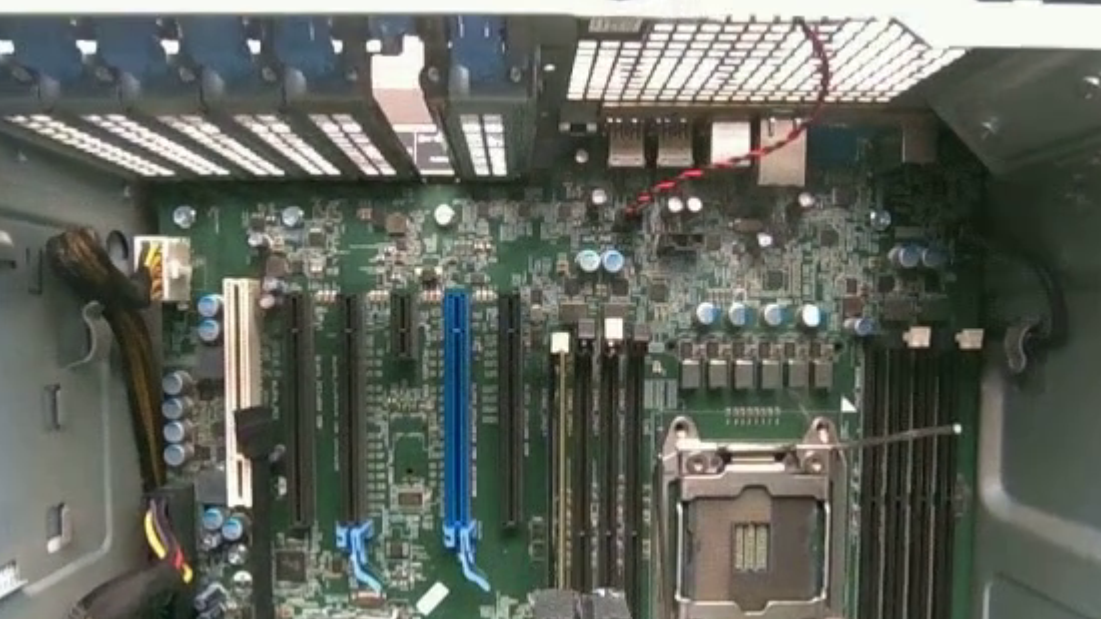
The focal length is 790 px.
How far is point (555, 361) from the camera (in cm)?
30.1
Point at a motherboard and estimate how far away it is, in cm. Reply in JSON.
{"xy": [689, 405], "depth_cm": 31.3}
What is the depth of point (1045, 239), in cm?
27.8
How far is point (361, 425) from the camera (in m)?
0.305
